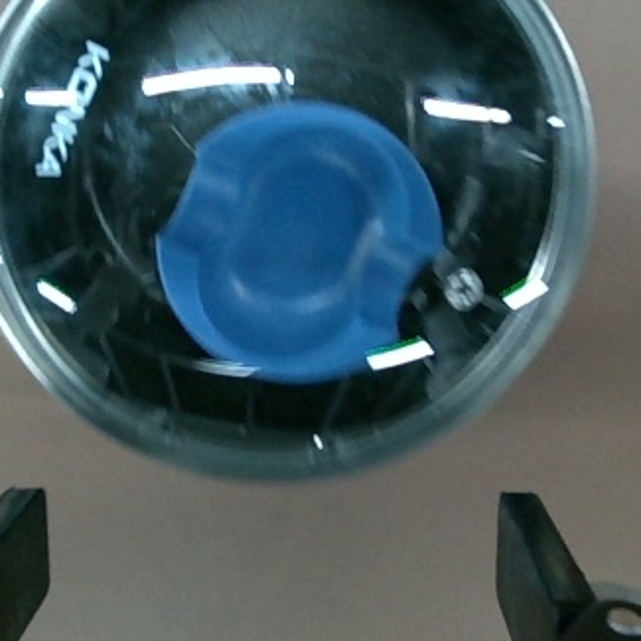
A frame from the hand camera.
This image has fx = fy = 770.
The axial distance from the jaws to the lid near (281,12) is 3.5cm.
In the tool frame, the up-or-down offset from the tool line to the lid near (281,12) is 11.0cm up.
